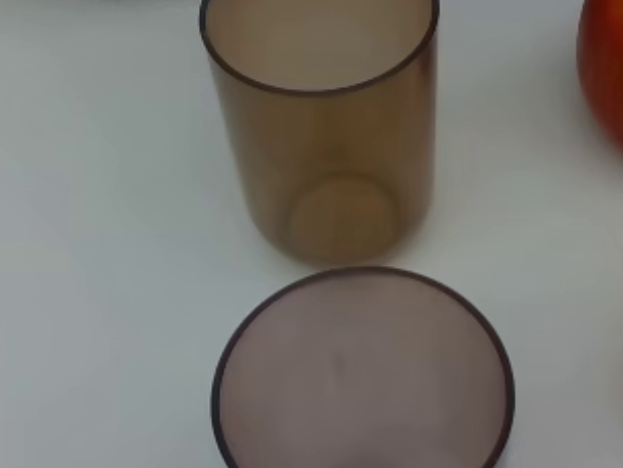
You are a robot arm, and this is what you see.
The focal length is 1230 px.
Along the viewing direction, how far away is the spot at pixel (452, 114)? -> 47.9 centimeters.
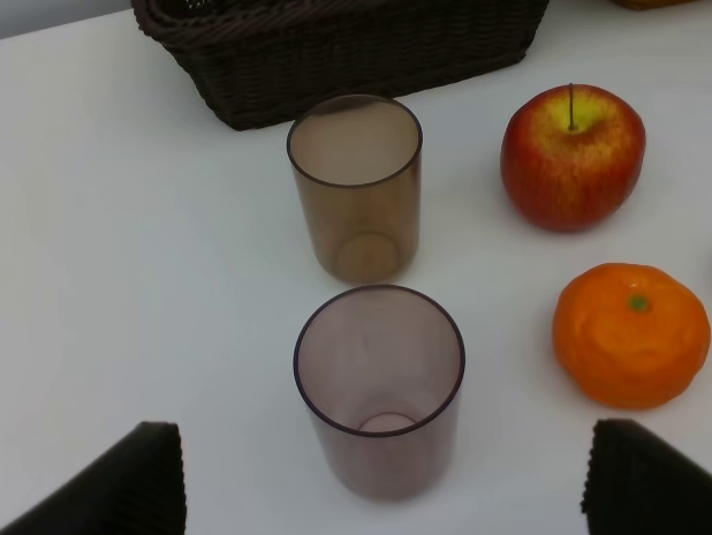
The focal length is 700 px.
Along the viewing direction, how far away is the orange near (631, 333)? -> 34.9 centimeters.
